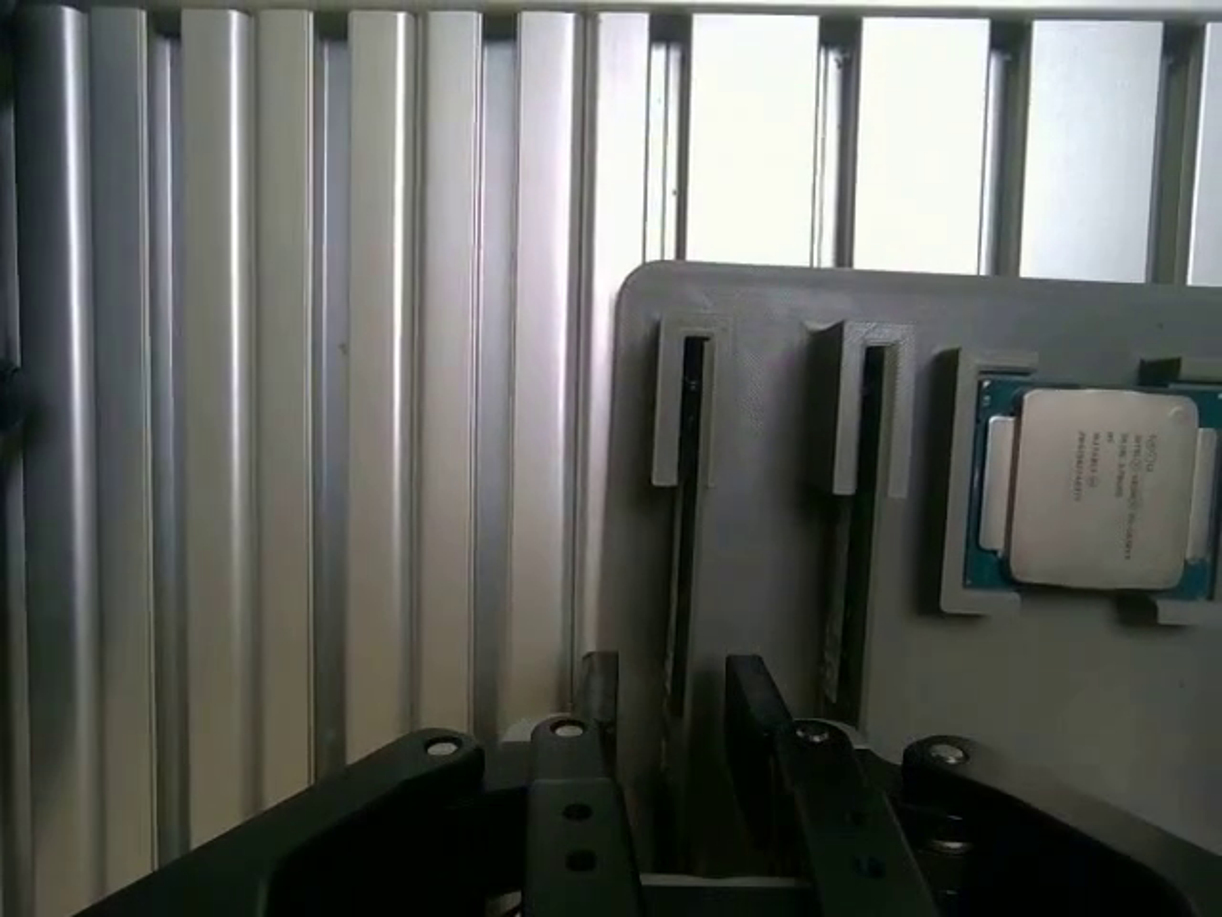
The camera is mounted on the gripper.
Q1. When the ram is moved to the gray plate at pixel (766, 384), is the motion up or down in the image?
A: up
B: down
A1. A: up

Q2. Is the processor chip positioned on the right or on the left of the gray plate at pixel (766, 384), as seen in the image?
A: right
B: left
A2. A: right

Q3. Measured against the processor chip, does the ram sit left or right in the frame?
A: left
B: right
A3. A: left

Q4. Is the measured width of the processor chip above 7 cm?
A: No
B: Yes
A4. A: No

